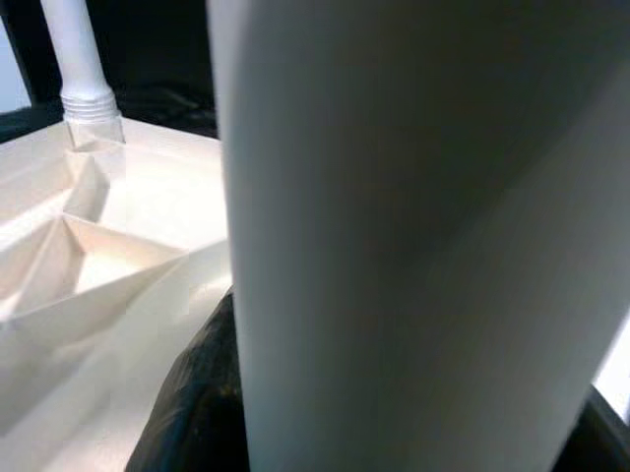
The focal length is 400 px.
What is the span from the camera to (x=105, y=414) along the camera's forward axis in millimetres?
189

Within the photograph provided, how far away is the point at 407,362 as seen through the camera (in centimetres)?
5.7

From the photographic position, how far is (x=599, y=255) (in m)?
0.051

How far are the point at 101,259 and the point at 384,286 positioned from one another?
27.7 cm

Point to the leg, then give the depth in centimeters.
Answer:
(412,237), 5.0 centimeters

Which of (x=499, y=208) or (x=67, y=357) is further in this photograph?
(x=67, y=357)

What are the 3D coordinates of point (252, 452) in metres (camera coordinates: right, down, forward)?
(-0.011, 0.036, 0.064)

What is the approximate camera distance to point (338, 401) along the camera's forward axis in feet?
0.198

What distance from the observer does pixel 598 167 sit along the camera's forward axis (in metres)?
0.046

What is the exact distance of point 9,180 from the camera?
33.8 centimetres

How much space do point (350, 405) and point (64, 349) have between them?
0.706ft

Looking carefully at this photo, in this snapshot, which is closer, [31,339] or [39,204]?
[31,339]

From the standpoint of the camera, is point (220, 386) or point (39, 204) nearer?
point (220, 386)

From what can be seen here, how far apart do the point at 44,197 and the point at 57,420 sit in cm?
22.0

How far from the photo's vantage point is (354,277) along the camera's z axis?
5.4 centimetres

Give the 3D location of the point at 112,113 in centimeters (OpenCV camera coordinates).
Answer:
(-21.2, -12.3, 40.6)

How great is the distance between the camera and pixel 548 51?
0.137ft
